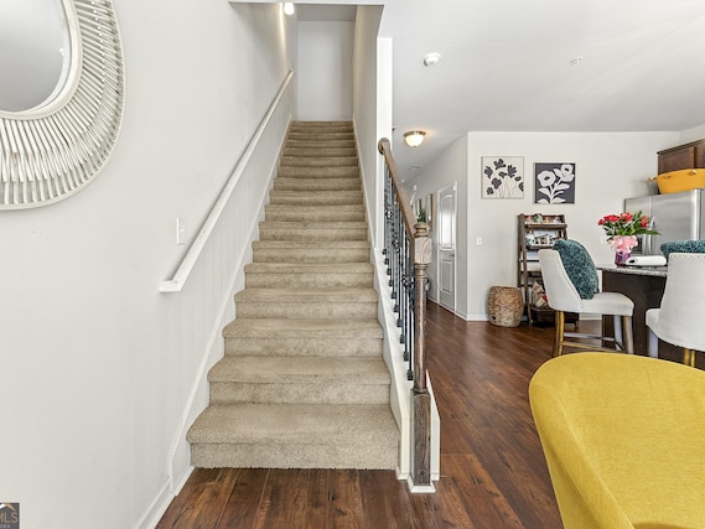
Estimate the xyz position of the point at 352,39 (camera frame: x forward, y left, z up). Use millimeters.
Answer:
(6142, 16, 4001)

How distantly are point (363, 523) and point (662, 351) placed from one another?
2.71 meters

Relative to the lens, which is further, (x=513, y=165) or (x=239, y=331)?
(x=513, y=165)

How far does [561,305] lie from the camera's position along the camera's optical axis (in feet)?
9.98

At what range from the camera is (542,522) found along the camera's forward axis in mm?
1391

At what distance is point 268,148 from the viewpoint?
11.5 ft

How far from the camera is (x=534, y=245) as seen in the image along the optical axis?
16.5 feet

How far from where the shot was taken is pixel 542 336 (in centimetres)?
434

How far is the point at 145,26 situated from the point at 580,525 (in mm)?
1916

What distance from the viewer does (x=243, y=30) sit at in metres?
2.59

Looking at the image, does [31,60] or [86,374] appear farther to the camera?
[86,374]

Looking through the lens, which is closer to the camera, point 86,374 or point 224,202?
point 86,374

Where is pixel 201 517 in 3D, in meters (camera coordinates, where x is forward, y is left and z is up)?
(1.36, 0.61, -1.01)

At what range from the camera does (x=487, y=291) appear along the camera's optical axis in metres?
5.27

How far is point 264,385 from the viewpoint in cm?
189

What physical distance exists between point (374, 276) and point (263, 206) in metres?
1.41

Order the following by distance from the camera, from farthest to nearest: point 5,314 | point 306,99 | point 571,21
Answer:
point 306,99 > point 571,21 > point 5,314

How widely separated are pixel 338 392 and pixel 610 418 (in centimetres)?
131

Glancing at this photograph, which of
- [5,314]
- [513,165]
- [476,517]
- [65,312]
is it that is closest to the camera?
[5,314]

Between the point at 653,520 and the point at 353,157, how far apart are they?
406 cm

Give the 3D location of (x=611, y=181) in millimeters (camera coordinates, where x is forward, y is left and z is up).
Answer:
(5283, -3799, 1224)

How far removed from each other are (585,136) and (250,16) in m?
4.93

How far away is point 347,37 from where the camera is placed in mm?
6240
